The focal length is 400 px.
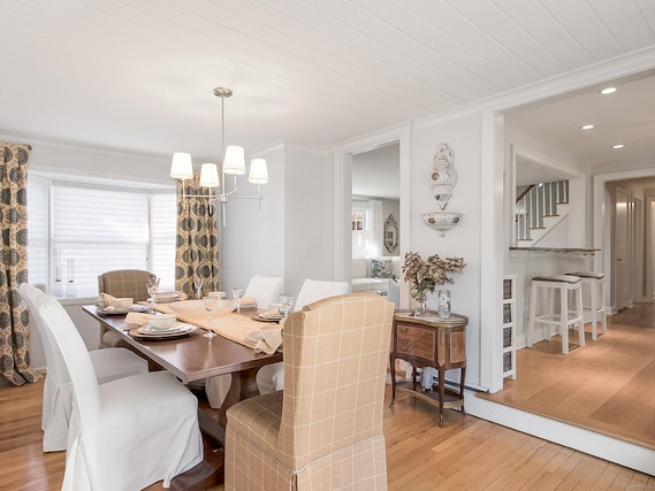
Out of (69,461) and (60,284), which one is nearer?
(69,461)

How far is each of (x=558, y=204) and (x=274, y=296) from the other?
464 cm

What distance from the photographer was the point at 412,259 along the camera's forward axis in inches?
125

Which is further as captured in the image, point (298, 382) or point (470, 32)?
point (470, 32)

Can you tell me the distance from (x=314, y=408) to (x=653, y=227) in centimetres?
939

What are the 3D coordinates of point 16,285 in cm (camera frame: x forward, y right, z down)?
(353, -281, 36)

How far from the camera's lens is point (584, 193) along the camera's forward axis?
18.3 ft

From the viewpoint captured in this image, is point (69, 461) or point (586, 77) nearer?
point (69, 461)

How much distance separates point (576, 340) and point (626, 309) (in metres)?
3.00

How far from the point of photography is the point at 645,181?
23.2 feet

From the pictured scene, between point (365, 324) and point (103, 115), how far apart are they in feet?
9.31

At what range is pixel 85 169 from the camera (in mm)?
4029

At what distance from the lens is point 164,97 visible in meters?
2.78

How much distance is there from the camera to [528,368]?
3592mm

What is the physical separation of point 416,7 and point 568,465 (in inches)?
99.0

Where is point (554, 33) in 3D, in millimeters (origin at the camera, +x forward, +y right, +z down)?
(2089, 1150, -1076)

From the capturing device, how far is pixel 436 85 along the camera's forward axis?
2710 millimetres

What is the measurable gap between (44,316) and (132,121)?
7.15ft

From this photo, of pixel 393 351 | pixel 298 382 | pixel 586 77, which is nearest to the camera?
pixel 298 382

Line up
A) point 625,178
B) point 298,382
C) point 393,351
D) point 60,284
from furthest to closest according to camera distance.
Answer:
1. point 625,178
2. point 60,284
3. point 393,351
4. point 298,382

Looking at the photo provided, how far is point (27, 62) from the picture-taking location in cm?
223

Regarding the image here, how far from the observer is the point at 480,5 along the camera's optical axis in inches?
71.9

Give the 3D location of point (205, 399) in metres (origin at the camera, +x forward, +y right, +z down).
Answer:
(3.08, -0.95, 1.20)
